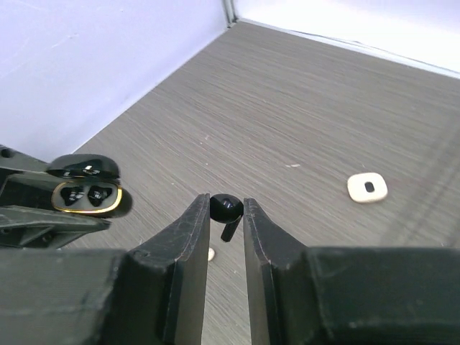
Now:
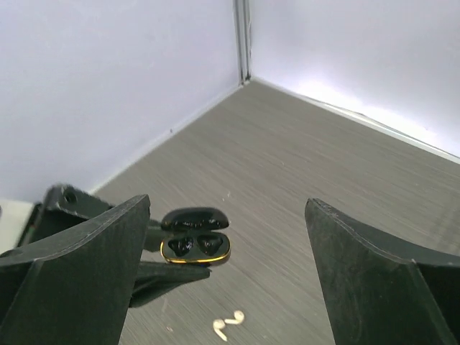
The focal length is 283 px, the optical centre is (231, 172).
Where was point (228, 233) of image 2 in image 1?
[204, 175]
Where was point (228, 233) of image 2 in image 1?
[203, 174]
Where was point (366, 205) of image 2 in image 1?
[352, 135]
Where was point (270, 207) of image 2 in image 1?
[248, 146]
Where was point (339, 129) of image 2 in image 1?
[329, 60]
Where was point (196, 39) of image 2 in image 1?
out of view
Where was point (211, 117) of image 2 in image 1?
[194, 64]
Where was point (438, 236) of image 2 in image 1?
[432, 160]
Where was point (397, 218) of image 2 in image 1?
[387, 146]
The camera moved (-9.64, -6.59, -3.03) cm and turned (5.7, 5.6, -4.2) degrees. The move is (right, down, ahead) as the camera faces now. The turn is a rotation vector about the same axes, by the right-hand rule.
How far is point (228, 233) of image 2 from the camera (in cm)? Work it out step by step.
Same point in image 1: (204, 175)
Lens distortion: small
Corrected for the turn = (204, 175) rotated by (-5.7, -5.6, 4.2) degrees = (174, 200)
Parallax in x = 174 - 228 = -54 px
Pixels from centre = 174 - 231 = -57 px
Depth = (focal length × move right - pixels from centre × move ahead) / parallax = (283 × (-9.64) - (-57) × (-3.03)) / (-54) = (-2728.12 - 172.71) / (-54) = -2900.83 / (-54) = 53.7 cm
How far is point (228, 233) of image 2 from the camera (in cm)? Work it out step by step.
Same point in image 1: (203, 174)
Lens distortion: small
Corrected for the turn = (203, 174) rotated by (-5.7, -5.6, 4.2) degrees = (173, 199)
Parallax in x = 173 - 228 = -55 px
Pixels from centre = 173 - 231 = -58 px
Depth = (focal length × move right - pixels from centre × move ahead) / parallax = (283 × (-9.64) - (-58) × (-3.03)) / (-55) = (-2728.12 - 175.74) / (-55) = -2903.86 / (-55) = 52.8 cm
